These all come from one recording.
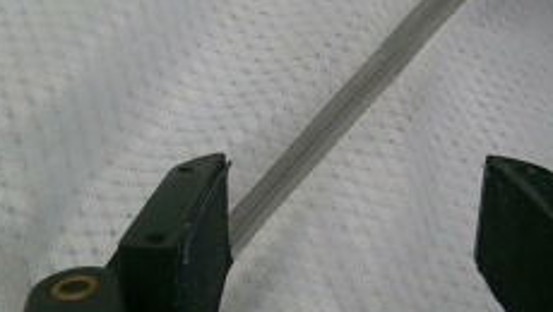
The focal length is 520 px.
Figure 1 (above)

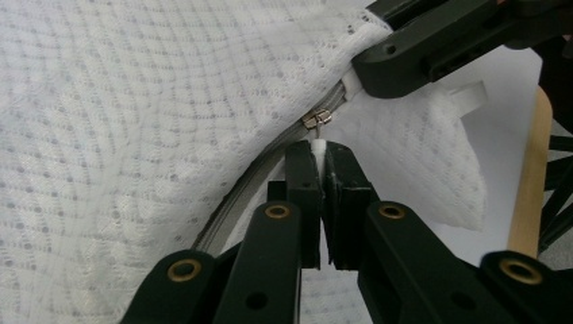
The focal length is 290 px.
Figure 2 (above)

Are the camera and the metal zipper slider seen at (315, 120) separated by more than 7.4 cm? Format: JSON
{"estimate": true}

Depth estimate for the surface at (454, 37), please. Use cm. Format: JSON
{"estimate_cm": 8.8}

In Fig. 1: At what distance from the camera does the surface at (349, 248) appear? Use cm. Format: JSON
{"estimate_cm": 16.7}

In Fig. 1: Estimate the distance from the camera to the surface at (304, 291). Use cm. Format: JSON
{"estimate_cm": 15.9}

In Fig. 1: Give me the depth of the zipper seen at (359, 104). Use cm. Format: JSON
{"estimate_cm": 19.3}

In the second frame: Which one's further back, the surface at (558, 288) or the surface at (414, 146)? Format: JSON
{"estimate": "surface at (414, 146)"}

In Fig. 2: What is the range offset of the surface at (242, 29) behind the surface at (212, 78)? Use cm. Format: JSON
{"estimate_cm": 2.0}

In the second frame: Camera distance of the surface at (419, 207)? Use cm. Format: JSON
{"estimate_cm": 11.5}

